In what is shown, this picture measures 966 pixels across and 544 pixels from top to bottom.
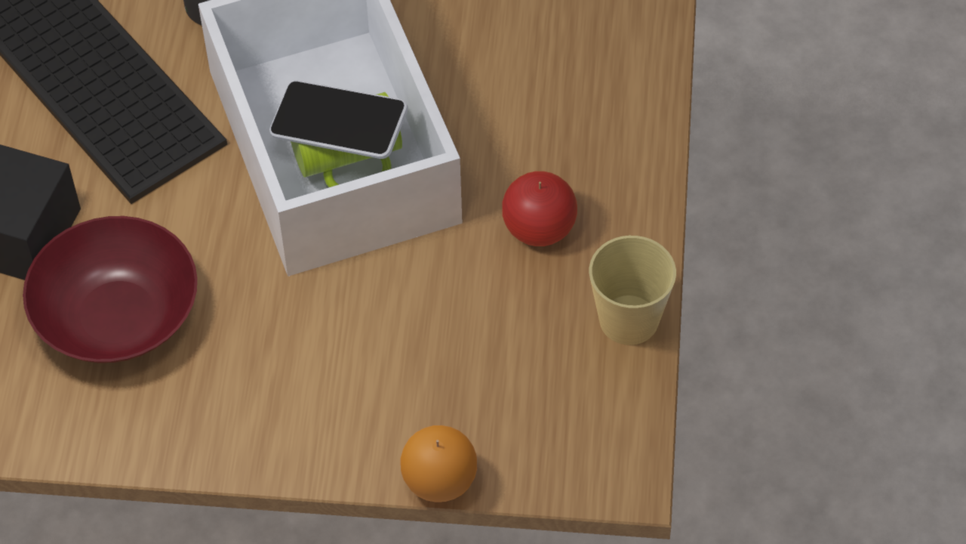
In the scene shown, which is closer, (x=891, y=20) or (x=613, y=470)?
(x=613, y=470)

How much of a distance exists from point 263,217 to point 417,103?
0.695ft

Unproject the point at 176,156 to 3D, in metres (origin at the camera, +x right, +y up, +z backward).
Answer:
(-0.340, 0.129, -2.609)

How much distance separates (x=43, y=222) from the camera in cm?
249.7

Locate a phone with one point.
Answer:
[339, 119]

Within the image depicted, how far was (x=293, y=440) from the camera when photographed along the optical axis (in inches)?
95.52

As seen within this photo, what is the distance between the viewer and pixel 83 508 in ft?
10.904

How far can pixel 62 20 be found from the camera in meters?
2.720

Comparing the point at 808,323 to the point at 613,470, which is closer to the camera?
the point at 613,470

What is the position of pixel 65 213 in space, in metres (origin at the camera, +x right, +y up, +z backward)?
(-0.453, 0.063, -2.550)

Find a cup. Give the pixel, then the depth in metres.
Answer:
[631,287], 2.505 metres

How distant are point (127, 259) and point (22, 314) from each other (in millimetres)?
127

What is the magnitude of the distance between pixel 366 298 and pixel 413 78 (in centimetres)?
24.2

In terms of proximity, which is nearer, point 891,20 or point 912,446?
point 912,446

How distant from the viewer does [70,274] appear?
2523mm

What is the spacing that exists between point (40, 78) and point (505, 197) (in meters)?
0.565

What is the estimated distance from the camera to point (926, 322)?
347.8 centimetres

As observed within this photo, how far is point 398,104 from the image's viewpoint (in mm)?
2507

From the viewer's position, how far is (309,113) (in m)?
2.534
